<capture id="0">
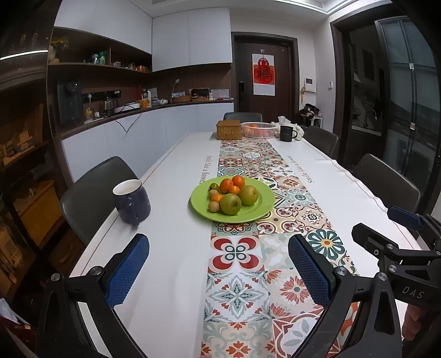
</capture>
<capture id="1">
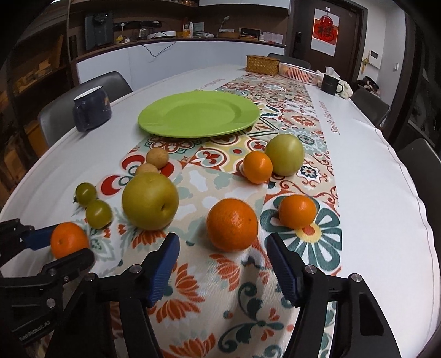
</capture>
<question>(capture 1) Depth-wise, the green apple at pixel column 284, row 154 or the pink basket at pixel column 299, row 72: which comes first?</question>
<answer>green apple</answer>
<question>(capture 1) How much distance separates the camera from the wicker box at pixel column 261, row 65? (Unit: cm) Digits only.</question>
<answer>69.3</answer>
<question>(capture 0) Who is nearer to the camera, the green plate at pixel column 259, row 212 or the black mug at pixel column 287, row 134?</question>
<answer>green plate</answer>
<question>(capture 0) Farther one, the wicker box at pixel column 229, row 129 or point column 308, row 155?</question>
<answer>wicker box at pixel column 229, row 129</answer>
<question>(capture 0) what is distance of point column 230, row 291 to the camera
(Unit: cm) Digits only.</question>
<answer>23.4</answer>
